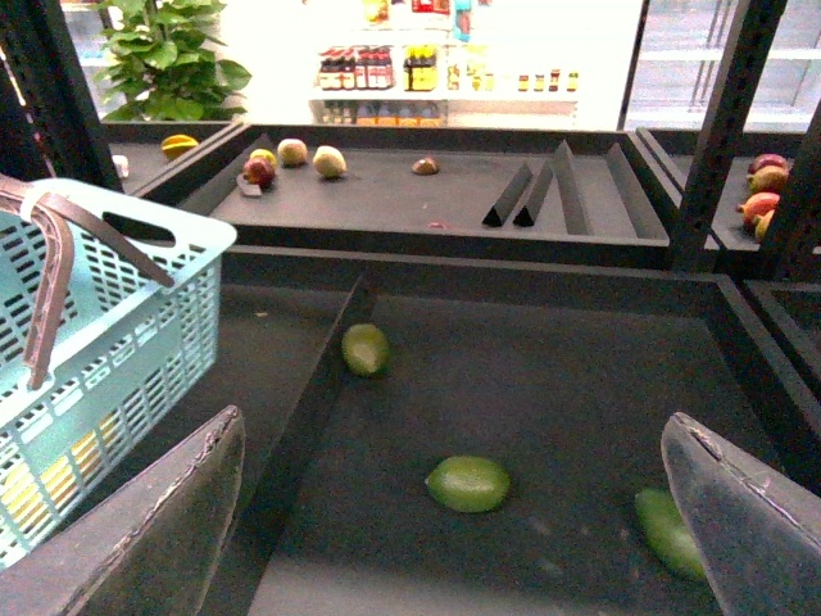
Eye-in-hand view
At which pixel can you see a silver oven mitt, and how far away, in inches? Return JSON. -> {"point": null, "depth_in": null}
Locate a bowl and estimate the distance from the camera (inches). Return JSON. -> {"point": null, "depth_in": null}
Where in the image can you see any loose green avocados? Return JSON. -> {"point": [468, 483]}
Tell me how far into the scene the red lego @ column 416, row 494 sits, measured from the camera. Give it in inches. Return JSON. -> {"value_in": null}
